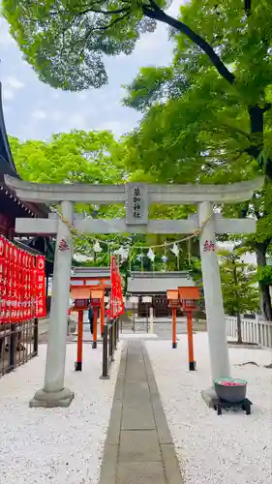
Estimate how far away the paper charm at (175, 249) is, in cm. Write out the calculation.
Edges: (174, 242), (176, 256)
True span: about 36.8 cm
Span in the image = sqrt((176 - 174)^2 + (256 - 242)^2) = 14 px
Focal length: about 330 px
Depth = focal length * true span / span in the image = 330 * 36.8 / 14 = 867.4 cm
